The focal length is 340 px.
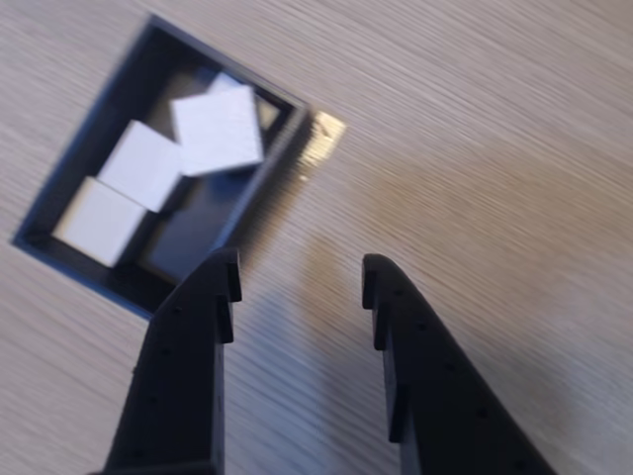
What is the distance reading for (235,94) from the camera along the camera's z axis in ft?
0.556

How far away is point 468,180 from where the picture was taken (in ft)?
0.644

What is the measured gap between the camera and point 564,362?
0.193 m

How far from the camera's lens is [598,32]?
194mm

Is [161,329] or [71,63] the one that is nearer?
[161,329]

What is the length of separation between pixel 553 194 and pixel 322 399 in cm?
17.6

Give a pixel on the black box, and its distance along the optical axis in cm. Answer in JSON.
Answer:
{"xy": [69, 257], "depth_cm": 18.4}

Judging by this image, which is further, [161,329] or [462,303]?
[462,303]

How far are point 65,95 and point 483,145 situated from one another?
0.249 metres

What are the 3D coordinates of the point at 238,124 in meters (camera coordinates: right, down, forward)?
(-0.037, -0.058, 0.169)

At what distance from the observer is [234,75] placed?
181 mm

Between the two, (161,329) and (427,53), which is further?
(427,53)

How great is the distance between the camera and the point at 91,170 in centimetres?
19.0

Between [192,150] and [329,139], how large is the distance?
0.252ft

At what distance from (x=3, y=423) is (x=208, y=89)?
243 millimetres

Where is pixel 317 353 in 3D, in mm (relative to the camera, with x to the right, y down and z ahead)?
(2, 65, 202)

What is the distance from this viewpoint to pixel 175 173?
0.188 meters

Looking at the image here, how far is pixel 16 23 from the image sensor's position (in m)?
0.210
